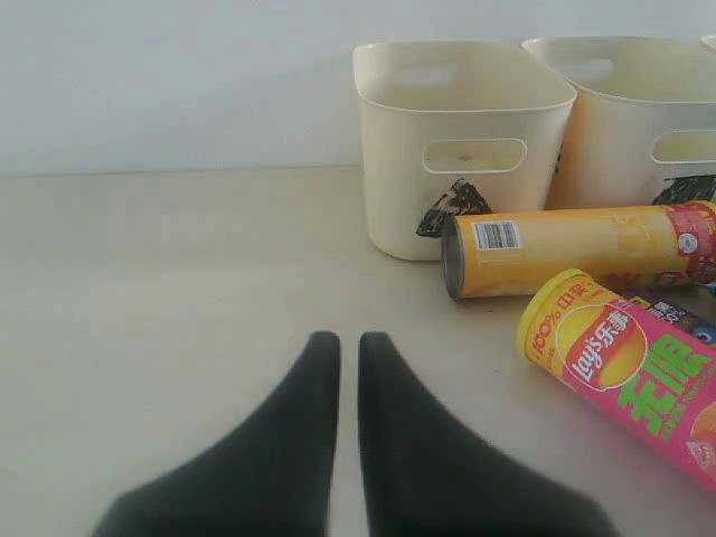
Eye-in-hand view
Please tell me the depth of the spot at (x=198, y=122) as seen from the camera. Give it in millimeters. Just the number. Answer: 658
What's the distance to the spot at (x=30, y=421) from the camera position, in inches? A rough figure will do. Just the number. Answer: 14
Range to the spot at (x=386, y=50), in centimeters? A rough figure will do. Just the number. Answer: 61
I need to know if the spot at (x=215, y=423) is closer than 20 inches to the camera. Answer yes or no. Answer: yes
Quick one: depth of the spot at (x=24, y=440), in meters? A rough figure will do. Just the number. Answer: 0.34
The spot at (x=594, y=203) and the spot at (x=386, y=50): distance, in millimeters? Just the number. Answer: 276
